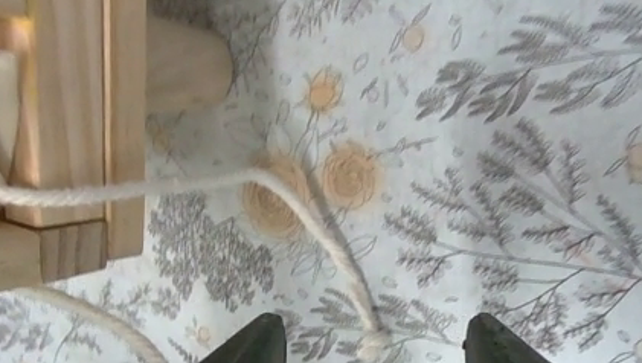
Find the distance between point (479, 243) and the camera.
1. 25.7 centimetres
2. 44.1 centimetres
1.
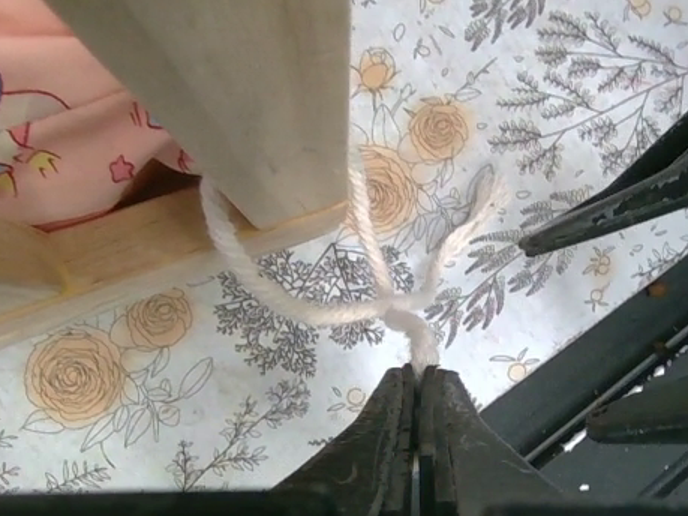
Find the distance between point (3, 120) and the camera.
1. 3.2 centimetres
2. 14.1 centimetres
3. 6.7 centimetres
2.
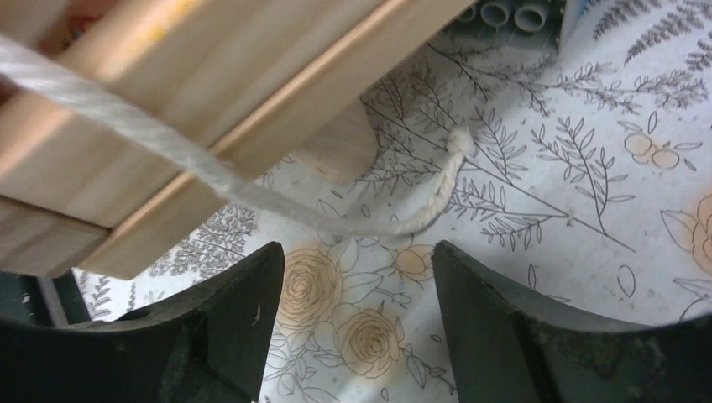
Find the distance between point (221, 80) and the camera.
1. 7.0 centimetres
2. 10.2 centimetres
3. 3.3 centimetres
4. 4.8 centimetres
1.
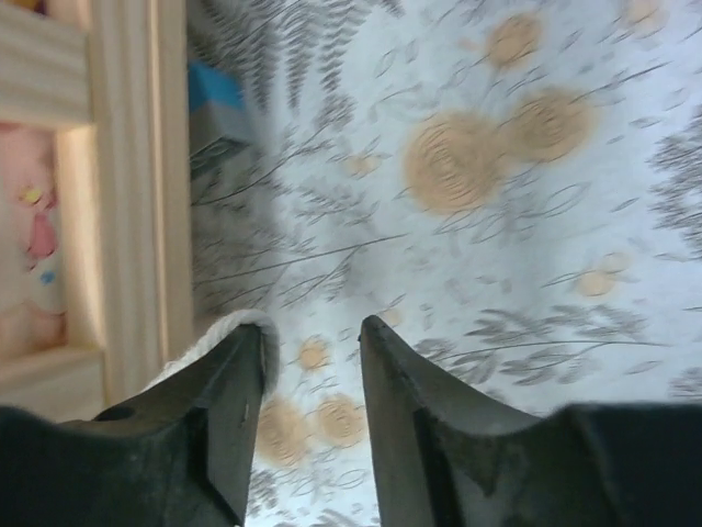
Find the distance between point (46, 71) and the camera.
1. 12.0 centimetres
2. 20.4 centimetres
1.
